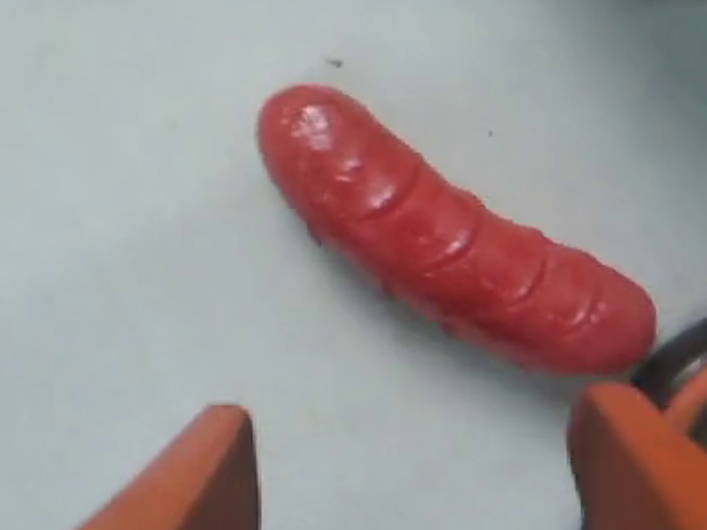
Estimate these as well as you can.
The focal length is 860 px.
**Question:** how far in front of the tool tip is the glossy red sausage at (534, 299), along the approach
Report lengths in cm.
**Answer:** 6.0 cm

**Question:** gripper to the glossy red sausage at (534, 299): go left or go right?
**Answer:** right

